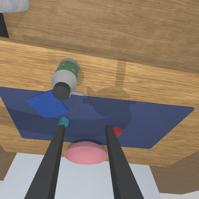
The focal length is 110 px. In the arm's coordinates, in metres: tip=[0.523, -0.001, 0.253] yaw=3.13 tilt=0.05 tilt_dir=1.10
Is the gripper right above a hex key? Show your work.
Hex key: pixel (76, 93)
Spot straight below the gripper: (87, 67)
Gap right in the image ≈ -0.026 m
Gap up in the image ≈ -0.073 m
Image right, in the arm's axes = (cos(yaw), sin(yaw)) = (cos(3.13), sin(3.13)) = (-1.000, 0.012)
Image up, in the arm's axes = (-sin(yaw), cos(yaw)) = (-0.012, -1.000)
Move = gap right * image right + gap up * image up = -0.026 * (-1.000, 0.012) + (-0.073) * (-0.012, -1.000) = (0.027, 0.073) m
New position = tip + move = (0.523, -0.001) + (0.027, 0.073) = (0.550, 0.072) m
Length of the move = sqrt(0.027^2 + 0.073^2) = 0.078 m
Lined up (within 0.02 m)? 0.078 >= 0.02, so no
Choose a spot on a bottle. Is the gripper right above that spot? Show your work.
Bottle: pixel (65, 78)
Spot straight below the gripper: (87, 67)
Gap right in the image ≈ -0.037 m
Gap up in the image ≈ 0.014 m, after correcting for the viewing angle (in raw pixels, the point is below the landing spot)
Image right, in the arm's axes = (cos(yaw), sin(yaw)) = (cos(3.13), sin(3.13)) = (-1.000, 0.012)
Image up, in the arm's axes = (-sin(yaw), cos(yaw)) = (-0.012, -1.000)
Move = gap right * image right + gap up * image up = -0.037 * (-1.000, 0.012) + 0.014 * (-0.012, -1.000) = (0.037, -0.014) m
New position = tip + move = (0.523, -0.001) + (0.037, -0.014) = (0.560, -0.015) m
Length of the move = sqrt(0.037^2 + (-0.014)^2) = 0.040 m
Lined up (within 0.02 m)? 0.040 >= 0.02, so no
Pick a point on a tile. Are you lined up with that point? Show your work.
Tile: pixel (47, 105)
Spot straight below the gripper: (87, 67)
Gap right in the image ≈ -0.121 m
Gap up in the image ≈ -0.124 m
Image right, in the arm's axes = (cos(yaw), sin(yaw)) = (cos(3.13), sin(3.13)) = (-1.000, 0.012)
Image up, in the arm's axes = (-sin(yaw), cos(yaw)) = (-0.012, -1.000)
Move = gap right * image right + gap up * image up = -0.121 * (-1.000, 0.012) + (-0.124) * (-0.012, -1.000) = (0.122, 0.123) m
New position = tip + move = (0.523, -0.001) + (0.122, 0.123) = (0.645, 0.122) m
Length of the move = sqrt(0.122^2 + 0.123^2) = 0.173 m
Lined up (within 0.02 m)? 0.173 >= 0.02, so no
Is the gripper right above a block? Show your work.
Block: pixel (63, 121)
Spot straight below the gripper: (87, 67)
Gap right in the image ≈ -0.075 m
Gap up in the image ≈ -0.185 m
Image right, in the arm's axes = (cos(yaw), sin(yaw)) = (cos(3.13), sin(3.13)) = (-1.000, 0.012)
Image up, in the arm's axes = (-sin(yaw), cos(yaw)) = (-0.012, -1.000)
Move = gap right * image right + gap up * image up = -0.075 * (-1.000, 0.012) + (-0.185) * (-0.012, -1.000) = (0.077, 0.184) m
New position = tip + move = (0.523, -0.001) + (0.077, 0.184) = (0.600, 0.183) m
Length of the move = sqrt(0.077^2 + 0.184^2) = 0.199 m
Lined up (within 0.02 m)? 0.199 >= 0.02, so no
